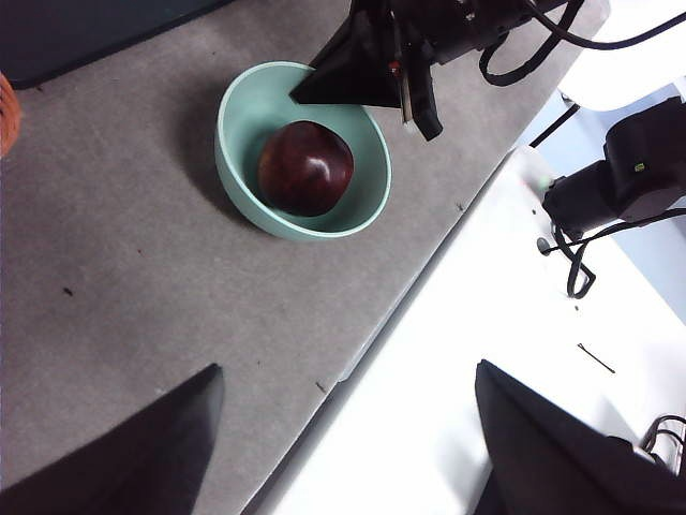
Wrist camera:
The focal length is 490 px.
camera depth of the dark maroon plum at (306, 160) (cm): 30.0
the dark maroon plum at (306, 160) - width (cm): 5.7
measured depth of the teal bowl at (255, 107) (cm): 33.0
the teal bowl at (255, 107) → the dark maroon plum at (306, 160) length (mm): 63
